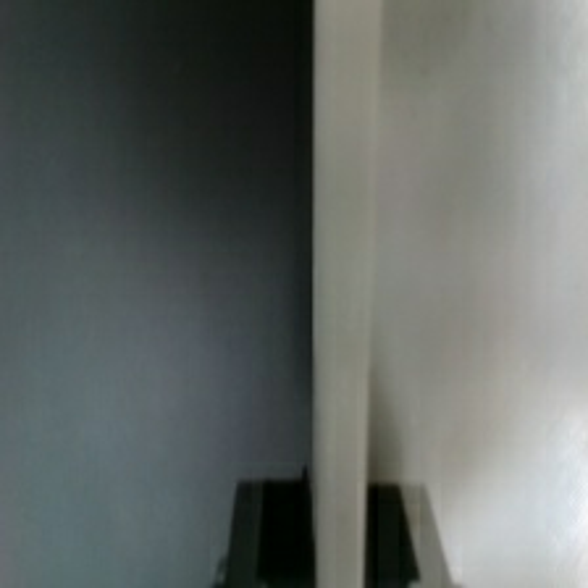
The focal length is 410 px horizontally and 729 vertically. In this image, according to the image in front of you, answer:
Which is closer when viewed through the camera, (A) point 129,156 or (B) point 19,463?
(A) point 129,156

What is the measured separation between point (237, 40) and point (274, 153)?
0.015 meters

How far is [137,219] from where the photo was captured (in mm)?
95

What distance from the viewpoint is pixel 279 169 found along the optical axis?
8.9 centimetres

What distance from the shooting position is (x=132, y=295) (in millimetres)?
99

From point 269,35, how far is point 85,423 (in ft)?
0.240

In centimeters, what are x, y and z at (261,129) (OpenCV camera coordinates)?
(-0.8, -1.9, 8.8)

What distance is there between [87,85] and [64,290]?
0.029 m

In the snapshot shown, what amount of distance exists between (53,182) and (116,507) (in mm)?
51

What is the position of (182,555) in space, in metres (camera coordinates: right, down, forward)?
(-0.032, 0.041, 0.114)

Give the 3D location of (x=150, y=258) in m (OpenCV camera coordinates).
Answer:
(-0.034, -0.004, 0.097)

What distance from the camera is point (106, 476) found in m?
0.111

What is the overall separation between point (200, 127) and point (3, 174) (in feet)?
0.157

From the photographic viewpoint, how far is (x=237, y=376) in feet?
0.331

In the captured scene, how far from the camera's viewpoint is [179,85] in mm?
88

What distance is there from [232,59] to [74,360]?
59mm

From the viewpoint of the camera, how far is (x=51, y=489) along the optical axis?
114 mm

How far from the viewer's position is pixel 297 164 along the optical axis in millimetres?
85

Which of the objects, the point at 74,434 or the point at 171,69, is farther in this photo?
the point at 74,434

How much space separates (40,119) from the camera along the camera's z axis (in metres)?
0.092

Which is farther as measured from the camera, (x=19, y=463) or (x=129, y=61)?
(x=19, y=463)
